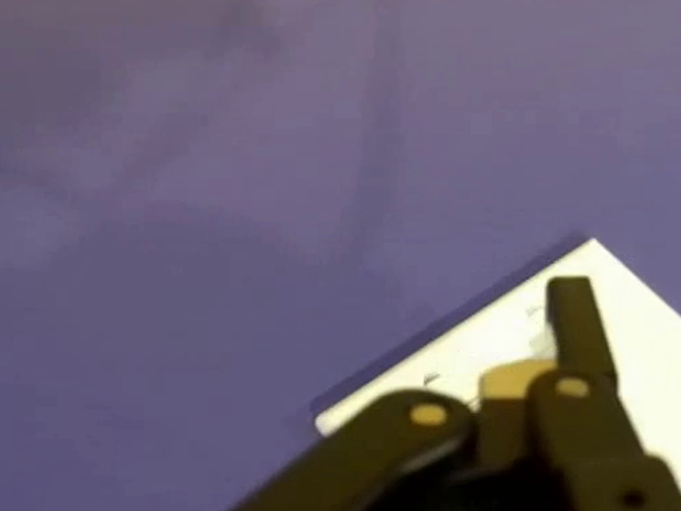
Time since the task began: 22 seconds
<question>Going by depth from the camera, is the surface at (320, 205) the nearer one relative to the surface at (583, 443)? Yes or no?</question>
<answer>no</answer>
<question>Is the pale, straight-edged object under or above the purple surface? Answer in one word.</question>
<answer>Above</answer>
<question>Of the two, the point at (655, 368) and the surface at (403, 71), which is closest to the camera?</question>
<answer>Closer: the point at (655, 368)</answer>
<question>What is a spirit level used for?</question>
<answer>A spirit level is used to check whether a surface is perfectly horizontal or vertical.</answer>
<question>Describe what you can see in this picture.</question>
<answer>A dark gripper with yellowish round joints reaches over a pale, straight-edged object with faint dark marks, lying on a purple surface with soft shadows.</answer>
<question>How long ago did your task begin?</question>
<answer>The task began 22 seconds ago.</answer>
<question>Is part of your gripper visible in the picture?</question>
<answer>Yes, part of my dark gripper is visible at the bottom.</answer>
